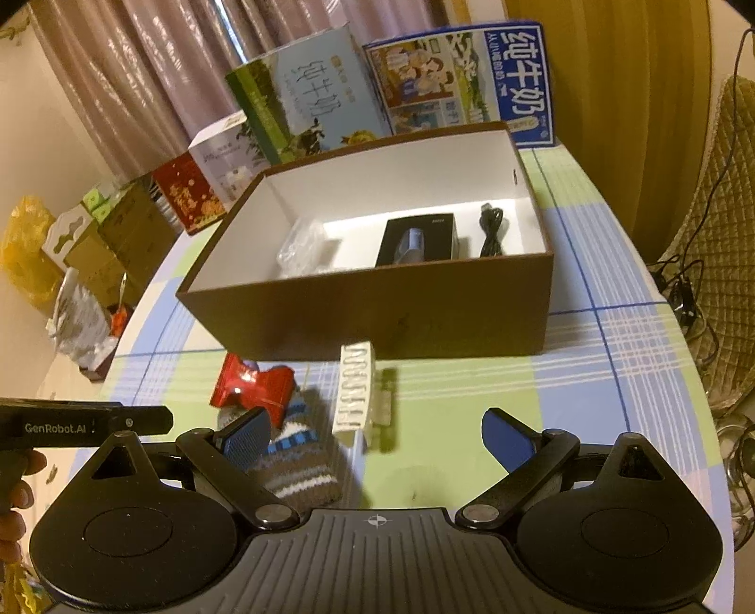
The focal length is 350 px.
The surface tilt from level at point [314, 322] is 90 deg.
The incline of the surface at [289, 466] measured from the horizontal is 16 deg.
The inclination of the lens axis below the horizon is 46 deg.
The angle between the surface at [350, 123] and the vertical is 1 deg.
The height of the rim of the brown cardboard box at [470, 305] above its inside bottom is 116 mm.
